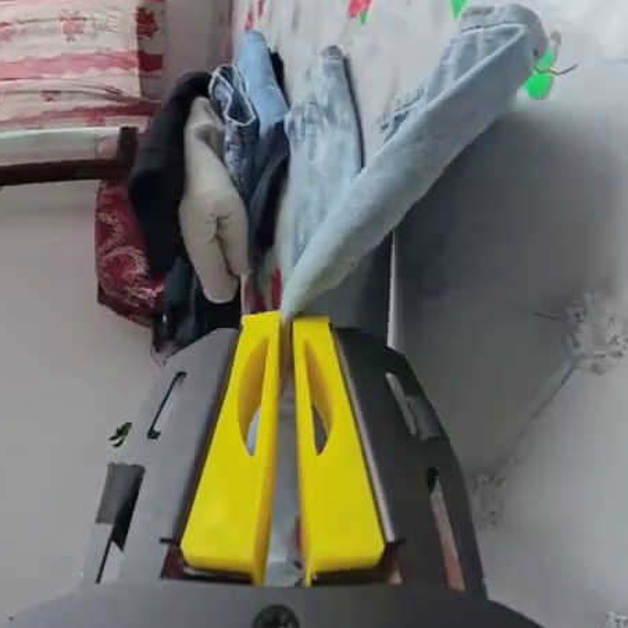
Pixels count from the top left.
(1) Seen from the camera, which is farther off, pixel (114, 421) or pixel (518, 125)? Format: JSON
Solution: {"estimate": "pixel (114, 421)"}
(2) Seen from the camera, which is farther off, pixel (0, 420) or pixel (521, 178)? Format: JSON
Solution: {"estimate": "pixel (0, 420)"}
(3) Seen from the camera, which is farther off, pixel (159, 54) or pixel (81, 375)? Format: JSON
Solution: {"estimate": "pixel (81, 375)"}
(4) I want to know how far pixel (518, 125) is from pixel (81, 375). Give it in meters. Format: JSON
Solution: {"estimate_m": 2.29}
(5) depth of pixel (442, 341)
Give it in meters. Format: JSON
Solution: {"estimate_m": 0.27}
